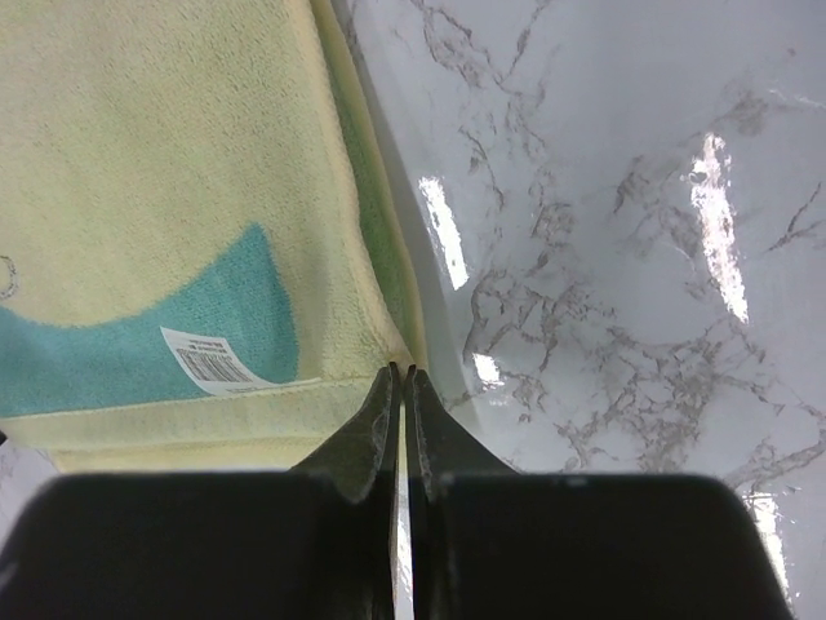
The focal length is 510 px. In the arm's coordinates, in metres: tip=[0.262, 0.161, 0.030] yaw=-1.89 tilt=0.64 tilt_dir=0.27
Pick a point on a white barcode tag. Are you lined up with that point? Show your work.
White barcode tag: pixel (208, 358)
Where the gripper would land if lowered vertically: (422, 360)
Gap right in the image ~ -0.084 m
Gap up in the image ~ -0.012 m
Image right, in the arm's axes = (cos(yaw), sin(yaw)) = (cos(-1.89), sin(-1.89)) = (-0.314, -0.949)
Image up, in the arm's axes = (-sin(yaw), cos(yaw)) = (0.949, -0.314)
Move = gap right * image right + gap up * image up = -0.084 * (-0.314, -0.949) + (-0.012) * (0.949, -0.314) = (0.015, 0.083) m
Goal = tip + move = (0.262, 0.161) + (0.015, 0.083) = (0.277, 0.244) m
Distance to move = sqrt(0.015**2 + 0.083**2) = 0.084 m
Lined up (within 0.02 m)? 0.084 >= 0.02, so no
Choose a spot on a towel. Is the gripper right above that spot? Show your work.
Towel: pixel (208, 283)
Where the gripper would land if lowered vertically: (422, 360)
Gap right in the image ~ -0.080 m
Gap up in the image ~ 0.018 m
Image right, in the arm's axes = (cos(yaw), sin(yaw)) = (cos(-1.89), sin(-1.89)) = (-0.314, -0.949)
Image up, in the arm's axes = (-sin(yaw), cos(yaw)) = (0.949, -0.314)
Move = gap right * image right + gap up * image up = -0.080 * (-0.314, -0.949) + 0.018 * (0.949, -0.314) = (0.042, 0.070) m
Goal = tip + move = (0.262, 0.161) + (0.042, 0.070) = (0.304, 0.231) m
Distance to move = sqrt(0.042**2 + 0.070**2) = 0.082 m
Lined up (within 0.02 m)? 0.082 >= 0.02, so no
